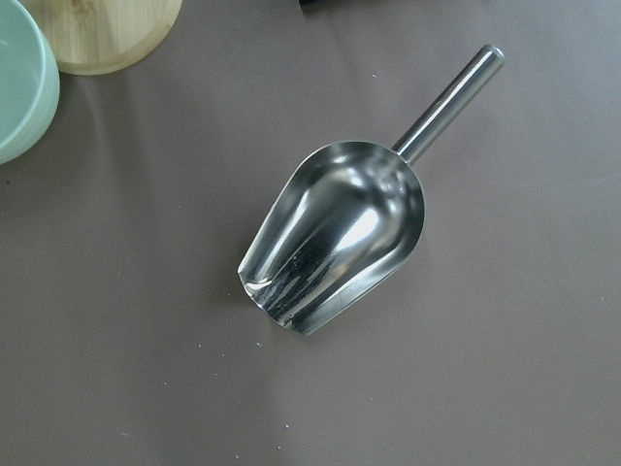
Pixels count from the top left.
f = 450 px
Find the green bowl and give the pixel.
(19,87)
What's the z-distance of the metal scoop at (335,237) from the camera in cm?
31.4 cm
So how far away from us is point (398,183) in this picture in cm?
30.5 cm
what depth is point (114,251) at
Report lengths in cm.
34.3 cm
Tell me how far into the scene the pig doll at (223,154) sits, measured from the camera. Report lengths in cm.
I can't answer that: there isn't a pig doll in the photo.
